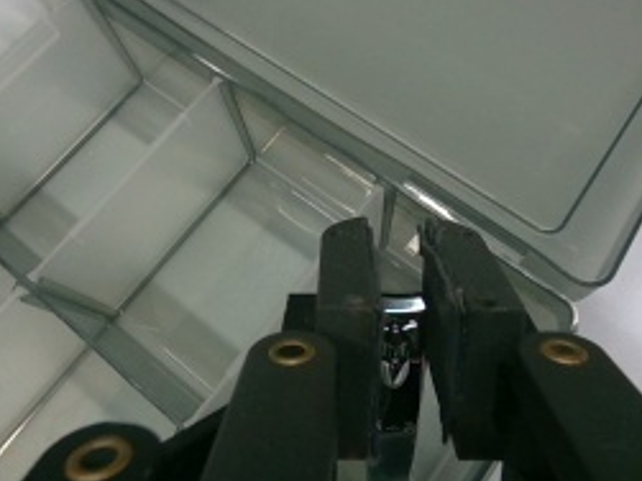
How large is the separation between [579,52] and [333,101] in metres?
0.079

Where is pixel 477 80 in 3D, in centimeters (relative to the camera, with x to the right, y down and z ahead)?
(4.9, -5.0, 16.9)

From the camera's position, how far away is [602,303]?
0.150 m

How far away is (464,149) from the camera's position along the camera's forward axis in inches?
6.34

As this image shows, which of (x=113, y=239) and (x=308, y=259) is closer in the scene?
(x=113, y=239)

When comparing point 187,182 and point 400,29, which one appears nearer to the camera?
point 187,182

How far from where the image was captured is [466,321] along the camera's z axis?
6.6 centimetres

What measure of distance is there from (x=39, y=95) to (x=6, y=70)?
0.013 metres

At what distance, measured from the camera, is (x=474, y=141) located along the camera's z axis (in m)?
0.161

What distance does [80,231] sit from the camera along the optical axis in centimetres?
12.3

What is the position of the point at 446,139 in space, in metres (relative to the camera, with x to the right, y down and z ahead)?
(0.037, -0.030, 0.162)

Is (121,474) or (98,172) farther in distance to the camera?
(98,172)

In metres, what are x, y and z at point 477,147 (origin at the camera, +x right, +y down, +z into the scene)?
(0.046, -0.027, 0.161)

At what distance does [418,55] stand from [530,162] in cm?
5.0

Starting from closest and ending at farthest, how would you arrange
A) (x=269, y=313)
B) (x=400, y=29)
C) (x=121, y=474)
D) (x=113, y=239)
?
(x=121, y=474), (x=113, y=239), (x=269, y=313), (x=400, y=29)

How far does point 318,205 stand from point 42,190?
0.085m

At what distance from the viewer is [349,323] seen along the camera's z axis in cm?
6.7

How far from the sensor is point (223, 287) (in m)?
0.159

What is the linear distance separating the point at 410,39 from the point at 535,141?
0.052 meters

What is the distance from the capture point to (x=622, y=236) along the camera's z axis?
0.148 meters

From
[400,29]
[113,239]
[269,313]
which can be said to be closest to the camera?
[113,239]

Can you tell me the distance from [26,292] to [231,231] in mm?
59

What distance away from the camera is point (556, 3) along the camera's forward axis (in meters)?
0.176
